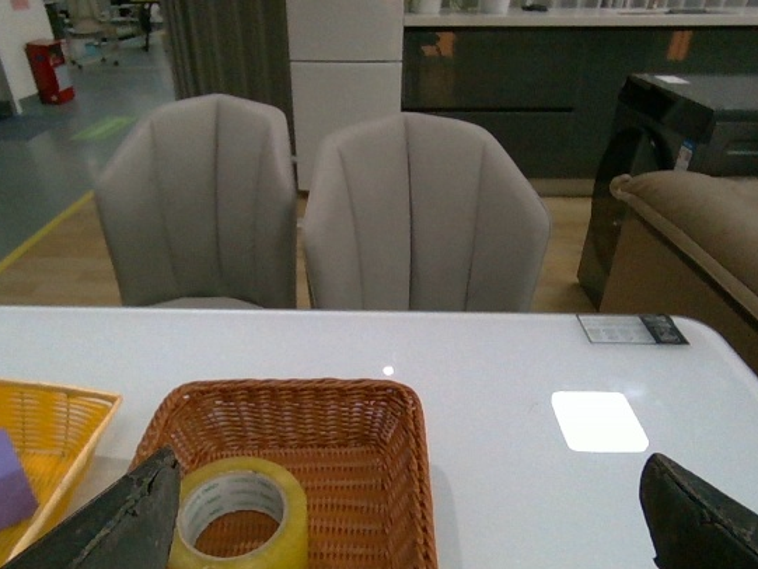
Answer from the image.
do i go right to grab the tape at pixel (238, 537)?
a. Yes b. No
b

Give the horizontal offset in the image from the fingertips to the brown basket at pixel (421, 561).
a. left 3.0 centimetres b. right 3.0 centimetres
b

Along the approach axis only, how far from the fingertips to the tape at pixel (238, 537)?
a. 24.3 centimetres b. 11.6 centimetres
a

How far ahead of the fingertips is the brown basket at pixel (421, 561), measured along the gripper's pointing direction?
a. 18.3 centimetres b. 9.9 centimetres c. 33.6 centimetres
a

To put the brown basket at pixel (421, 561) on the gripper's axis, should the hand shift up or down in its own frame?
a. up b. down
b

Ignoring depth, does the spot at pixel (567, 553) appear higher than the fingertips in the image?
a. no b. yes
a

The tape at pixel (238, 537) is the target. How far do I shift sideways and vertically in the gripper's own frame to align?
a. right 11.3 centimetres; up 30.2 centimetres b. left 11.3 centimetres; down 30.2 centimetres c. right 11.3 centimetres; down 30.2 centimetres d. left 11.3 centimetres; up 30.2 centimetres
b

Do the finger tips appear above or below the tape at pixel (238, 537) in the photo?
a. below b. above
b

